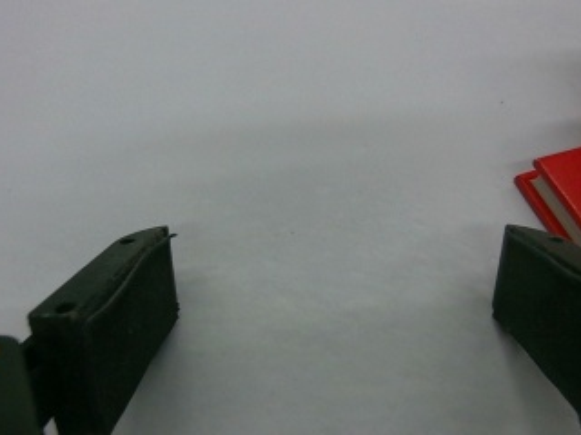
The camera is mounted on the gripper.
the camera and the spot at (109, 145) more than 10 centimetres apart?
yep
How far back from the lens is the spot at (422, 46) (centimetres)?
It's about 15.0 centimetres away.
What depth would a depth sensor at the camera report for the spot at (206, 225) (centimetres)?
11.4 centimetres, roughly.
Compute the depth of the spot at (207, 231) in camera coordinates. (in centimetres)
Close to 11.3 centimetres.
How far from the camera would you say the spot at (454, 176) is (centimetres)?
12.0 centimetres or so.
